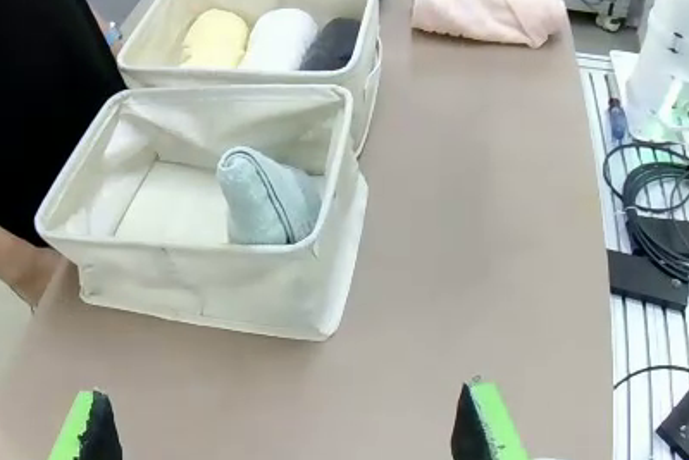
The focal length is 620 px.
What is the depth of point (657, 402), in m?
0.625
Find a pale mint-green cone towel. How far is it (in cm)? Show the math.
Position in the image: (267, 193)
Edges: (268, 157), (268, 245)
Apparent size = 245 - 157 = 88 px
Actual size ≈ 7.4 cm
Depth = focal length × actual size / apparent size = 620 × 7.4 / 88 = 52.1 cm
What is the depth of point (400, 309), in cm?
59.5
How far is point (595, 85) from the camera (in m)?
0.958
